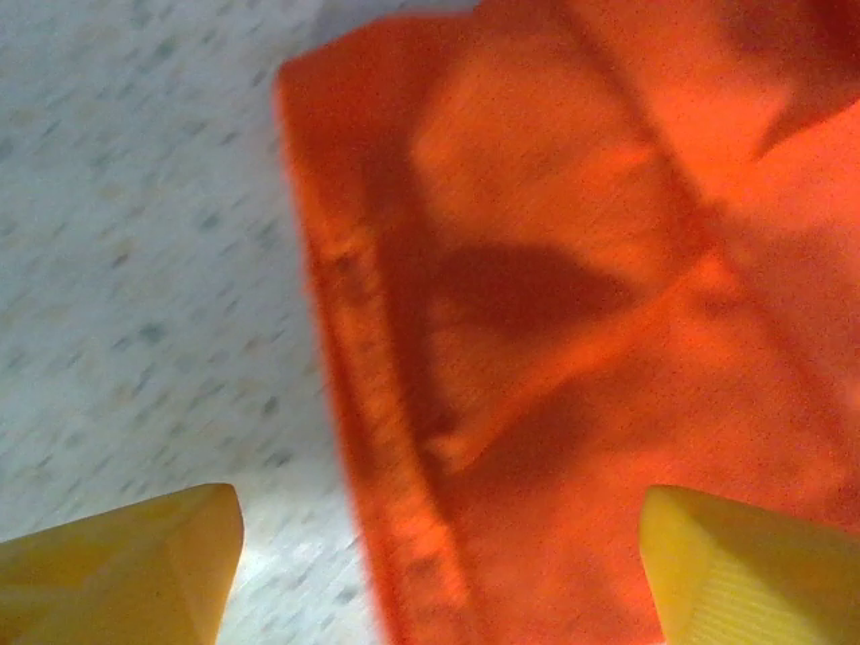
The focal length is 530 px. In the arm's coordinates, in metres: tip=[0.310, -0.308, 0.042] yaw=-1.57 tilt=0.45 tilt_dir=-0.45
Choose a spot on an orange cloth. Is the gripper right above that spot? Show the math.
Orange cloth: pixel (581, 221)
Where the gripper would land: (418, 473)
Error right in the picture ≈ 0.035 m
Error up in the picture ≈ 0.055 m
Picture right, in the arm's axes = (cos(yaw), sin(yaw)) = (cos(-1.57), sin(-1.57)) = (0.001, -1.000)
Picture up, in the arm's axes = (-sin(yaw), cos(yaw)) = (1.000, 0.001)
Move = error right · picture right + error up · picture up = 0.035 · (0.001, -1.000) + 0.055 · (1.000, 0.001) = (0.055, -0.035) m
Target = tip + move = (0.310, -0.308) + (0.055, -0.035) = (0.365, -0.343) m
Length of the move = √(0.055² + (-0.035)²) = 0.065 m
Lined up (within 0.02 m)? 0.065 ≥ 0.02, so no
